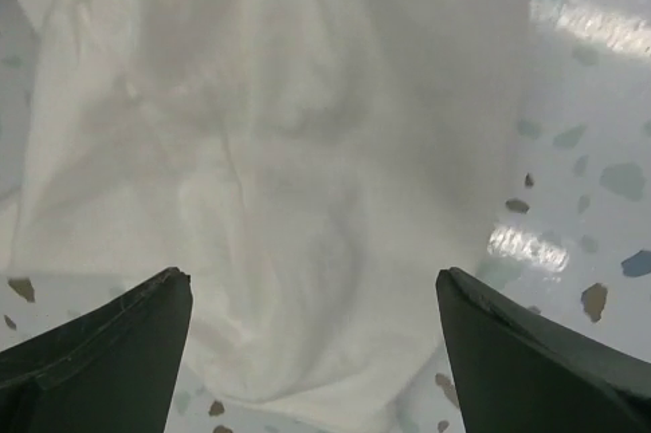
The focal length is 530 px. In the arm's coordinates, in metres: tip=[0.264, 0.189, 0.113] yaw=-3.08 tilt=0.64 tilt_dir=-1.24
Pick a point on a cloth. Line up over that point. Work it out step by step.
Cloth: at (277, 94)
Where the gripper would land: (357, 196)
Offset right in the image: about -0.037 m
Offset up in the image: about 0.046 m
Image right, in the arm's axes = (cos(yaw), sin(yaw)) = (cos(-3.08), sin(-3.08)) = (-0.998, -0.062)
Image up, in the arm's axes = (-sin(yaw), cos(yaw)) = (0.062, -0.998)
Move = offset right * image right + offset up * image up = -0.037 * (-0.998, -0.062) + 0.046 * (0.062, -0.998) = (0.040, -0.044) m
New position = tip + move = (0.264, 0.189) + (0.040, -0.044) = (0.304, 0.145) m
Distance to move = sqrt(0.040^2 + (-0.044)^2) = 0.059 m
Already lined up (within 0.02 m)? 0.059 >= 0.02, so no
